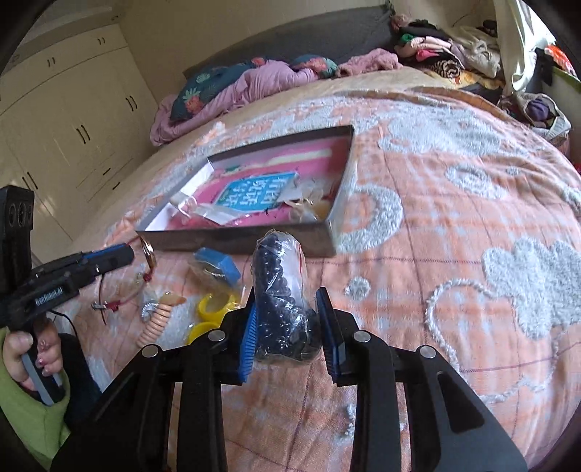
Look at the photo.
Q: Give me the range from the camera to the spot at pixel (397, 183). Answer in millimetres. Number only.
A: 216
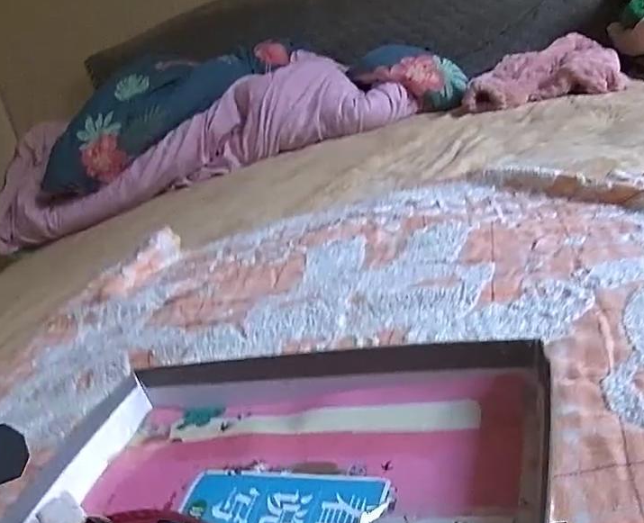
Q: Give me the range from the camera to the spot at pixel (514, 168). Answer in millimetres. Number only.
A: 664
